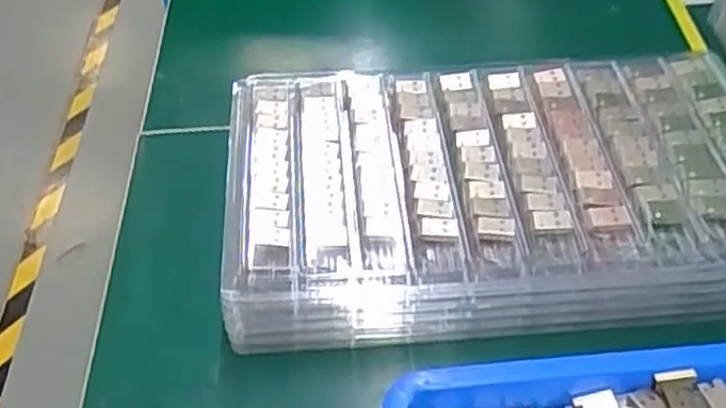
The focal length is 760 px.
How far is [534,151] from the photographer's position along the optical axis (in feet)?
1.383

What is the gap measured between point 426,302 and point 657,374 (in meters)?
0.108

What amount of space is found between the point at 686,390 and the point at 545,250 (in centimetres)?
8.7

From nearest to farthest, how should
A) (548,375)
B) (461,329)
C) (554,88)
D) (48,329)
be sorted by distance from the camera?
(548,375) < (461,329) < (554,88) < (48,329)

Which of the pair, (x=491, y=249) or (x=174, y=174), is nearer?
(x=491, y=249)

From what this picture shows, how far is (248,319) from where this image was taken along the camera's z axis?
378mm

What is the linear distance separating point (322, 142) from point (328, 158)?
1.3 cm

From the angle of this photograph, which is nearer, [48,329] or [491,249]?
[491,249]

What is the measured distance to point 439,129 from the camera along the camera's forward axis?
1.424 feet

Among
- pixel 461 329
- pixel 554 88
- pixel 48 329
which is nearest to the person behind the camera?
pixel 461 329

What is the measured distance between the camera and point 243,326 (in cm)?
38.1

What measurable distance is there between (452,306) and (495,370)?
0.040 metres

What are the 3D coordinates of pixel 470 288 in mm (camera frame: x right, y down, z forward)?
(52, 41, 375)

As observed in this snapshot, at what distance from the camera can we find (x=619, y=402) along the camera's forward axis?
0.358m

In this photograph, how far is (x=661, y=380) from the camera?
354 millimetres

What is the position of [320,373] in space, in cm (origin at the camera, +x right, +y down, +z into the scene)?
(-2.2, 8.6, 39.0)

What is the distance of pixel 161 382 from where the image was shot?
0.384 metres

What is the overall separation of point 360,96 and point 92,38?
1724 mm

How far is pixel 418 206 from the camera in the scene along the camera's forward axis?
39.8cm

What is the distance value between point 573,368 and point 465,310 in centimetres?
5.7

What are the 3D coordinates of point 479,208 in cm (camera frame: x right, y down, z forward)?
(5.9, 0.2, 39.4)

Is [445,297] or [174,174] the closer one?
[445,297]

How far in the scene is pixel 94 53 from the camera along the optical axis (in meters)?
1.840
